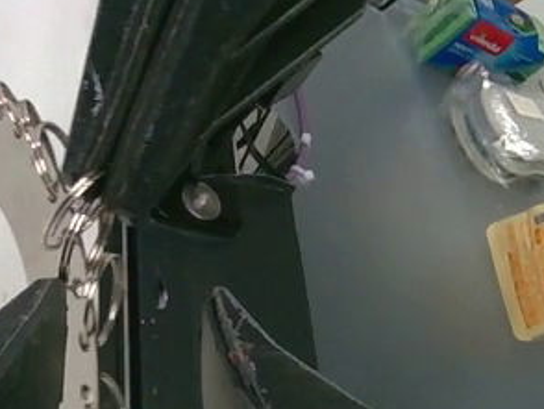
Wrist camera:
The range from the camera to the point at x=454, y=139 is 0.763 metres.
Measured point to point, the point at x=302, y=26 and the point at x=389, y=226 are 0.480 metres apart.
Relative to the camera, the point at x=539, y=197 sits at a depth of 0.779 metres.
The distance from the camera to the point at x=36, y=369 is 0.107 metres.
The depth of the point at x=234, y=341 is 0.108 metres.
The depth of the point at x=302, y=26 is 0.157 metres.
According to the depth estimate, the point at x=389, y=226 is 0.625 metres from the camera.
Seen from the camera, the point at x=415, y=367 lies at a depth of 0.558 metres.
